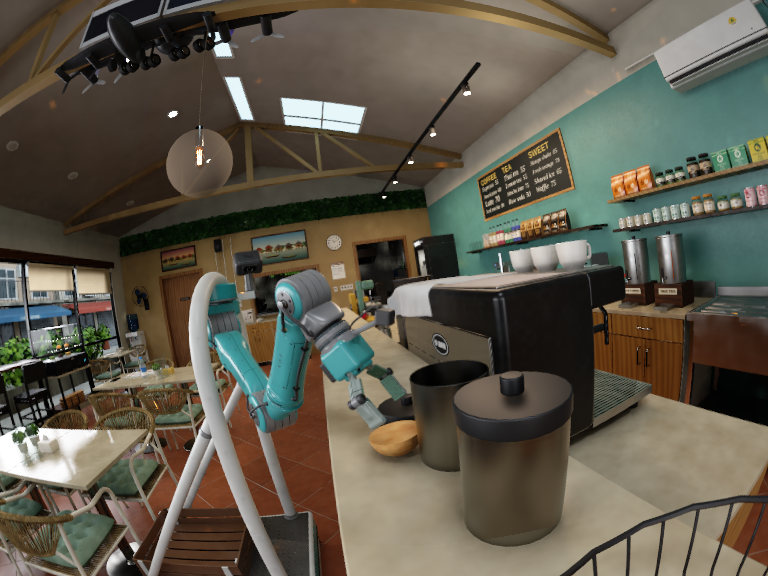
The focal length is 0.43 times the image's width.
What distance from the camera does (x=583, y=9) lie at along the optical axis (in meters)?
1.63

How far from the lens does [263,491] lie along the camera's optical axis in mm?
1908

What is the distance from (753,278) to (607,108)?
186.2cm

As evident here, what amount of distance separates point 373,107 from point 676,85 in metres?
3.52

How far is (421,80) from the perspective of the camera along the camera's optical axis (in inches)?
125.94

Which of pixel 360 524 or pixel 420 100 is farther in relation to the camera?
pixel 420 100

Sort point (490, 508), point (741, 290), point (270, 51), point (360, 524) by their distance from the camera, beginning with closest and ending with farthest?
1. point (490, 508)
2. point (360, 524)
3. point (741, 290)
4. point (270, 51)

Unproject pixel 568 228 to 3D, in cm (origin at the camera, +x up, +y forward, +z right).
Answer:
(58.6, 285.9, 181.6)

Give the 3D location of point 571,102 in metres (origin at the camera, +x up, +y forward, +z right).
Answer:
(1.839, 2.536, 1.859)

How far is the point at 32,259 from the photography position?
9.421 feet

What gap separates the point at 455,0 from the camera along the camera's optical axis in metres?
1.48

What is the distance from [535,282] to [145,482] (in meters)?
2.07

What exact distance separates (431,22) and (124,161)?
4.44m

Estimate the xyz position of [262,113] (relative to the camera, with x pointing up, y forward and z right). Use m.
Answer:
(2.546, 4.119, -1.773)

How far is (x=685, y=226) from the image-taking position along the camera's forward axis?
1694 mm

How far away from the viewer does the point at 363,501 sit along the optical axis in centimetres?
36.8

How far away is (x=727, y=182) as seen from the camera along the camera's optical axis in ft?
4.10

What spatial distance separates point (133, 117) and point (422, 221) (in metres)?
5.79

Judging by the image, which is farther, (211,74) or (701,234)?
(211,74)

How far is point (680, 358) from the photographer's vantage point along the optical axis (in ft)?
4.66

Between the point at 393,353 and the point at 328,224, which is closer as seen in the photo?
the point at 393,353

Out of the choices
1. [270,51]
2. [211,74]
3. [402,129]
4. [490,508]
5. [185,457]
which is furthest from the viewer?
[402,129]

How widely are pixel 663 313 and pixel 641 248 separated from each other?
0.56 meters
